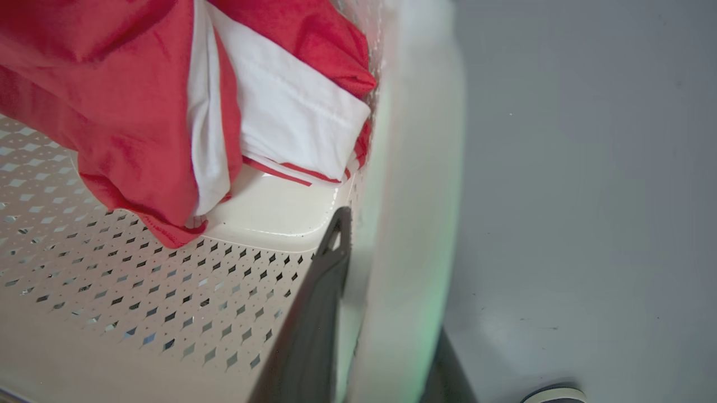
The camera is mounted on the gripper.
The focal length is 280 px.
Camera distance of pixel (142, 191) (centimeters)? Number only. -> 18.7
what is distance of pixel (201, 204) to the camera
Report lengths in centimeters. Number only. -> 20.0
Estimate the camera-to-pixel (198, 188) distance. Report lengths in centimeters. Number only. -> 18.9
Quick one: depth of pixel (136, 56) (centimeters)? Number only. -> 14.5
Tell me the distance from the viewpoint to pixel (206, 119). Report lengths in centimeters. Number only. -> 16.5
